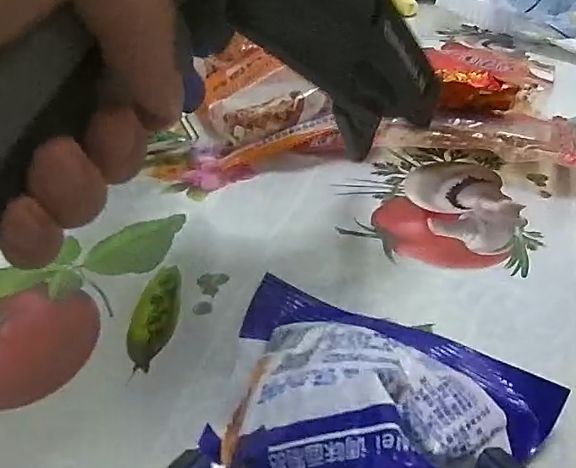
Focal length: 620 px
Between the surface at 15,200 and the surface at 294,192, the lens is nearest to the surface at 15,200.
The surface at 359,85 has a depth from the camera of 221 mm.
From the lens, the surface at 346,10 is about 185 mm away.
